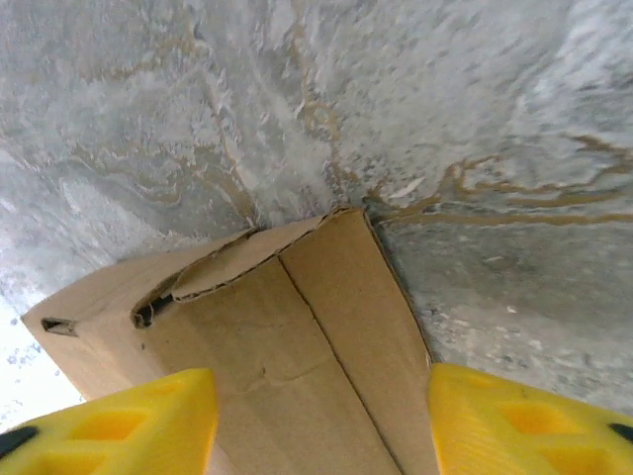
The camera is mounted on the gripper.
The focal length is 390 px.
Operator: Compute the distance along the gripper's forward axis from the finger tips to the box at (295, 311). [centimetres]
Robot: 3.1 centimetres or so.
